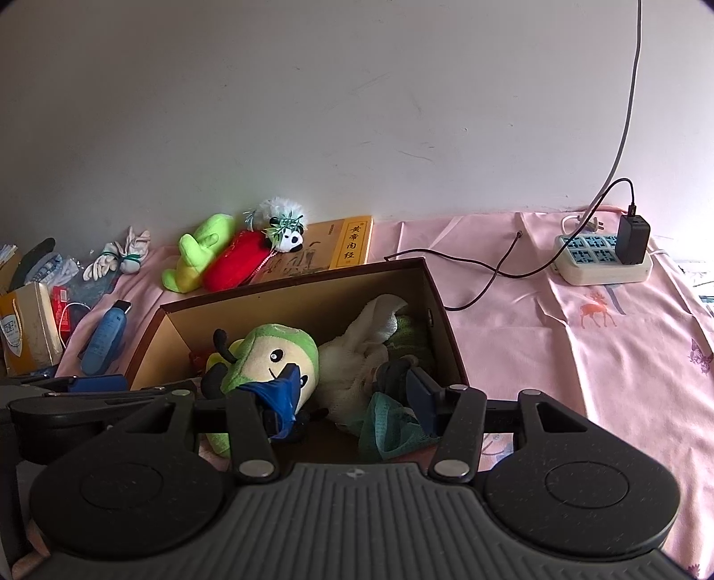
I'd like the distance from the camera to the point at [467, 357]. I need it in centimeters.
Estimated at 36.3 cm.
What depth does the camera see the point at [475, 217] at? I need it in centimeters.
Looks like 58.7 cm.
Estimate the camera's range to the point at [419, 178]. I need it in centimeters.
Somewhere near 57.6 cm.
